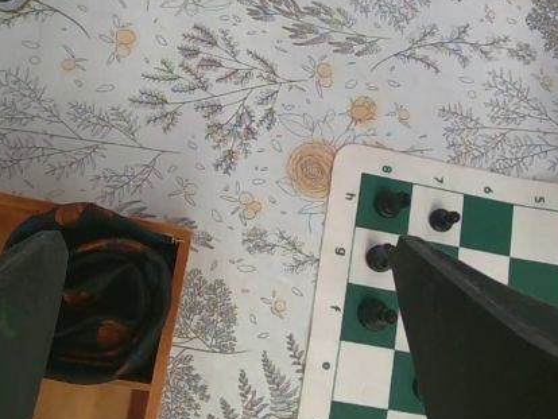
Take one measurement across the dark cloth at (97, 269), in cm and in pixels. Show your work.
Actual size ≈ 8.8 cm
Edge pixels: (77, 203), (129, 372)
Size in the image = √((129 − 77)² + (372 − 203)²) = 177 px
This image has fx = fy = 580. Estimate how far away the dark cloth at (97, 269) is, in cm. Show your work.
Depth = focal length × actual size ÷ size in the image = 580 × 8.8 ÷ 177 = 28.8 cm
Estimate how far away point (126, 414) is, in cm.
34.5
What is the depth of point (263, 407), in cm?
35.8
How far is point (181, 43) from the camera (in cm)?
39.8
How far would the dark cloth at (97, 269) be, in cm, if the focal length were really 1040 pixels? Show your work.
Depth = focal length × actual size ÷ size in the image = 1040 × 8.8 ÷ 177 = 51.7 cm
